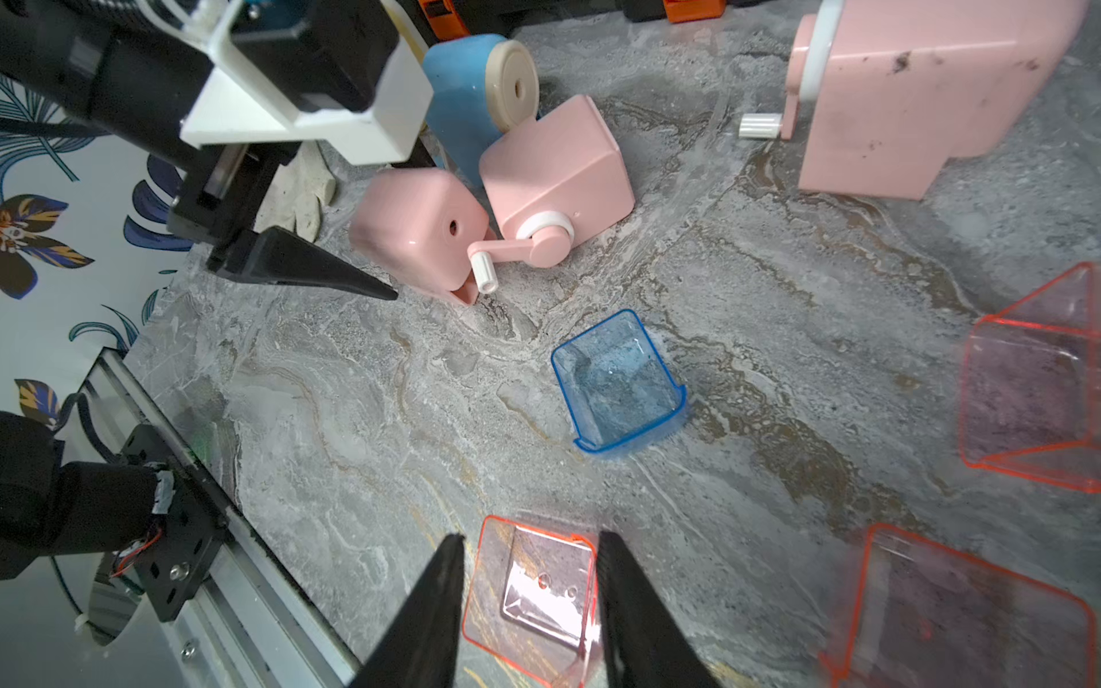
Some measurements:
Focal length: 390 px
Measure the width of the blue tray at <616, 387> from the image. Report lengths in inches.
2.3 inches
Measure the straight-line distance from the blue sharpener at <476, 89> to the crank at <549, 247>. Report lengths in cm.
9.8 centimetres
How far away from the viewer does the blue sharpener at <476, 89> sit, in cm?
22.9 centimetres
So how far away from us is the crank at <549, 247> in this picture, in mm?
225 millimetres
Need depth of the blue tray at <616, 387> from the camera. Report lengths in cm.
21.3 centimetres
